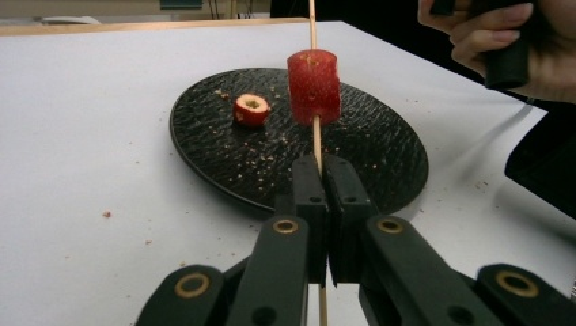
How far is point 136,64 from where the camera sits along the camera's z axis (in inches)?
12.58

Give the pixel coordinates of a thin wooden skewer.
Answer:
(317, 139)

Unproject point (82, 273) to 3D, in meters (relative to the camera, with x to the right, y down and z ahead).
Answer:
(-0.100, 0.054, 0.142)

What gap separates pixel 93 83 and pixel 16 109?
6.4cm

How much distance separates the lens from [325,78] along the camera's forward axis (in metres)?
0.103

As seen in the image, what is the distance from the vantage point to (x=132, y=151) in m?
0.214

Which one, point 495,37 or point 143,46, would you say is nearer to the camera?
point 495,37

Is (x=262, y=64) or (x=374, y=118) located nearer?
(x=374, y=118)

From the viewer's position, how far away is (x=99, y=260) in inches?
5.87

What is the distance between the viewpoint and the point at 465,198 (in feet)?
0.792

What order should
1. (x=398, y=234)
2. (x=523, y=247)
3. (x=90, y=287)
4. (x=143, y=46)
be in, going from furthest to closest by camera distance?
(x=143, y=46) → (x=523, y=247) → (x=90, y=287) → (x=398, y=234)

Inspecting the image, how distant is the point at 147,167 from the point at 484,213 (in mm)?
257

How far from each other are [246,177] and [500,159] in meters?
0.271

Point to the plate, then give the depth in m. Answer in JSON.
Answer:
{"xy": [381, 156], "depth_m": 0.244}

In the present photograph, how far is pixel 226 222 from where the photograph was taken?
181 millimetres

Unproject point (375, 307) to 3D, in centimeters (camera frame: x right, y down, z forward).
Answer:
(2.1, 3.5, 7.0)

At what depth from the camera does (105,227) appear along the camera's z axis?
0.163m

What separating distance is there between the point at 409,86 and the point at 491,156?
0.158 metres

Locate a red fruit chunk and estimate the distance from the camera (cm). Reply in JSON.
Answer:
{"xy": [313, 84], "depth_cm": 10.1}

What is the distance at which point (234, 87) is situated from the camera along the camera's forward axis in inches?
11.11
